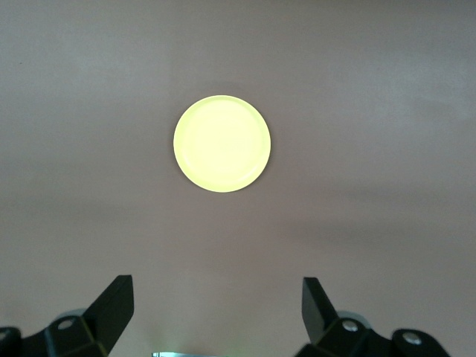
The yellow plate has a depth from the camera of 559mm.
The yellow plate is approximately 185mm in width.
